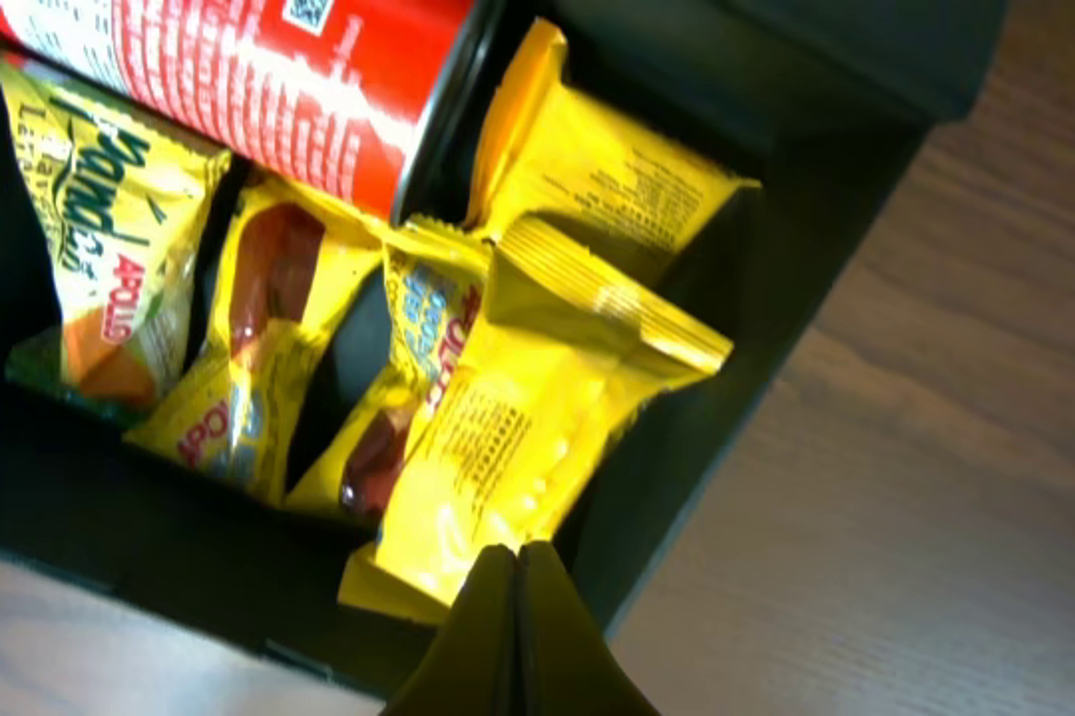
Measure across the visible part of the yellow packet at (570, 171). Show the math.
Real span: about 6.5 cm
Edge pixels: (490, 109), (677, 254)
Apparent span = sqrt((677 - 490)^2 + (254 - 109)^2) = 237 px
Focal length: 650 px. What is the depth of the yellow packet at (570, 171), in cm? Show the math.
Depth = focal length * real span / apparent span = 650 * 6.5 / 237 = 17.8 cm
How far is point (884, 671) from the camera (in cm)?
25.9
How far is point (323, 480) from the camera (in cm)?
20.8
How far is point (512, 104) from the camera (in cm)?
17.3
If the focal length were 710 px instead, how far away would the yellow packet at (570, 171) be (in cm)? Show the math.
Depth = focal length * real span / apparent span = 710 * 6.5 / 237 = 19.5 cm
